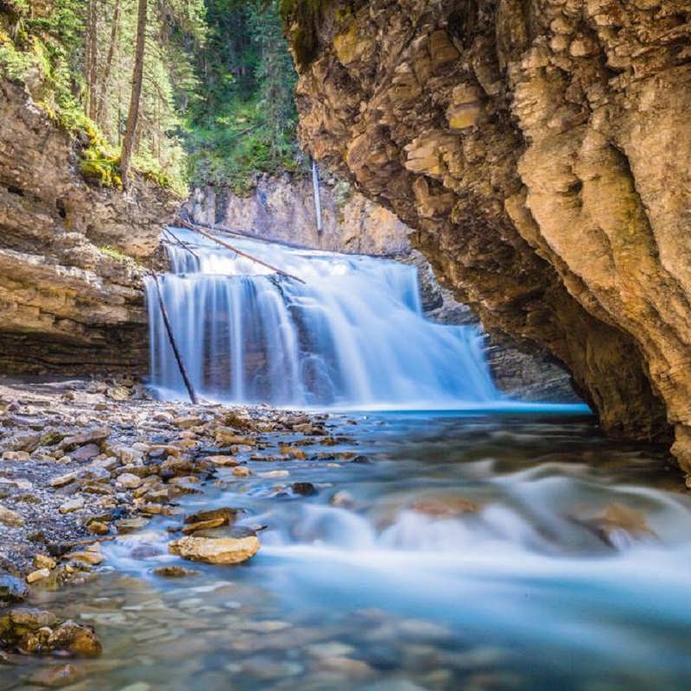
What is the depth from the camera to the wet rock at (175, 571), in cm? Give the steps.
Edges: (152, 571), (195, 571)
Actual size across the line of sight ~ 26.0 cm
Apparent size = 195 - 152 = 43 px
Focal length ~ 540 px
Distance = focal length * actual size / apparent size = 540 * 26.0 / 43 = 326.5 cm
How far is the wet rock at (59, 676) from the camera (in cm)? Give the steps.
Edges: (30, 682), (83, 670)
Actual size across the line of sight ~ 21.5 cm
Apparent size = sqrt((83 - 30)**2 + (682 - 670)**2) = 54 px
Distance = focal length * actual size / apparent size = 540 * 21.5 / 54 = 215.0 cm
